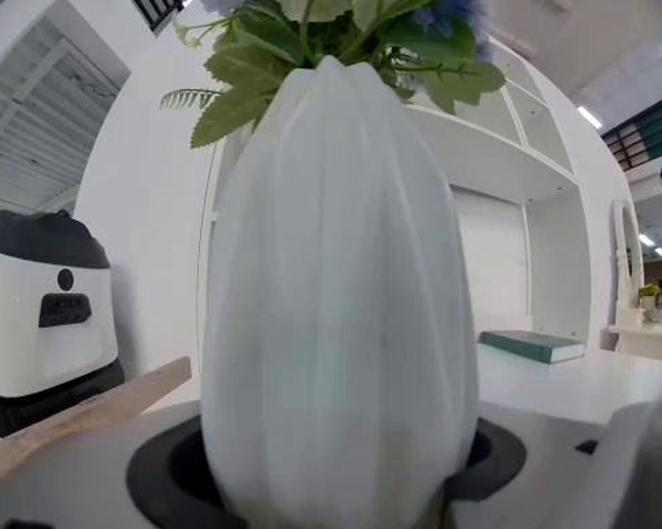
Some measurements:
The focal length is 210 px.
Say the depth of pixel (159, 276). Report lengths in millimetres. approx. 578 mm
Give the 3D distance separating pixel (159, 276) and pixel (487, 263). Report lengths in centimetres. approx. 109.9 cm
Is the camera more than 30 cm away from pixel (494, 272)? yes
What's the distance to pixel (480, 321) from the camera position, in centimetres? approx. 56.3 cm
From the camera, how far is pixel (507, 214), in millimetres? approx. 640 mm
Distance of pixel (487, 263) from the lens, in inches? approx. 23.8 in
